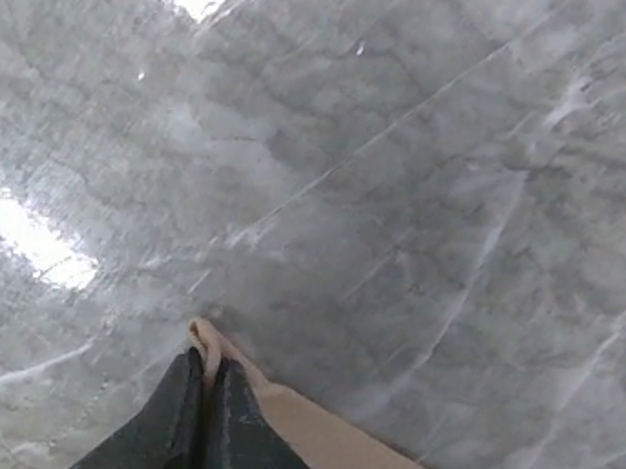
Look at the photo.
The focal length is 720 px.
The camera is separated from the point at 491,283 by 15 centimeters.
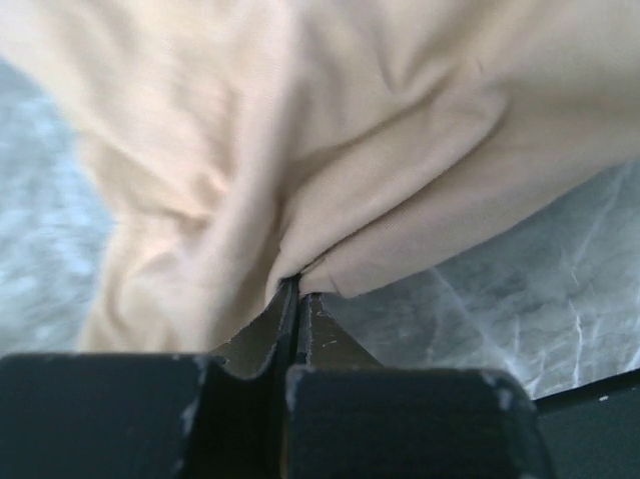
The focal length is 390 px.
The camera is separated from the point at 38,49 by 14 centimeters.
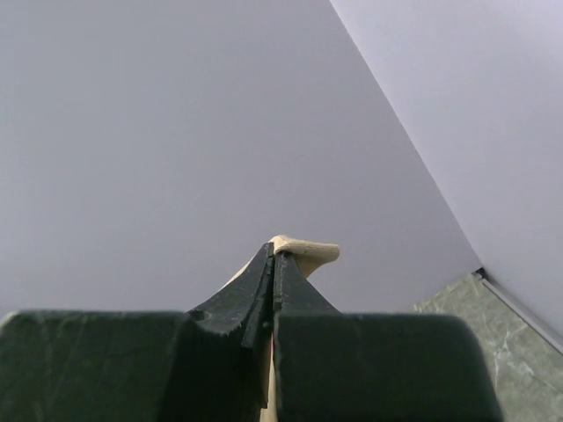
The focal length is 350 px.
The camera is separated from the point at 268,200 by 81 centimeters.
